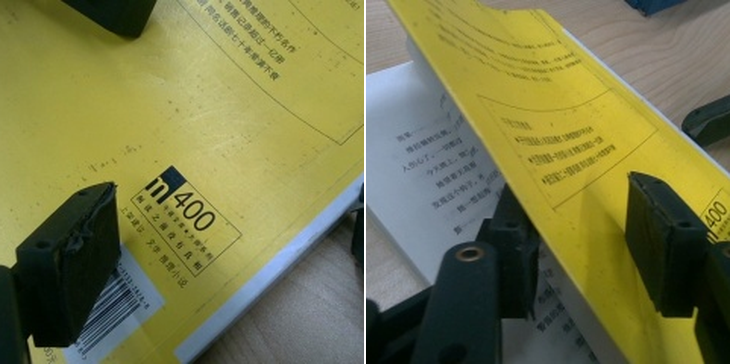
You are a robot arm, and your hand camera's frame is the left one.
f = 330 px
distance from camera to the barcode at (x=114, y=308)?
3.9 in
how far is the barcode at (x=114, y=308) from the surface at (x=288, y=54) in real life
4.0 in
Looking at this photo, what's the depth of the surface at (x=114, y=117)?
5.0 in
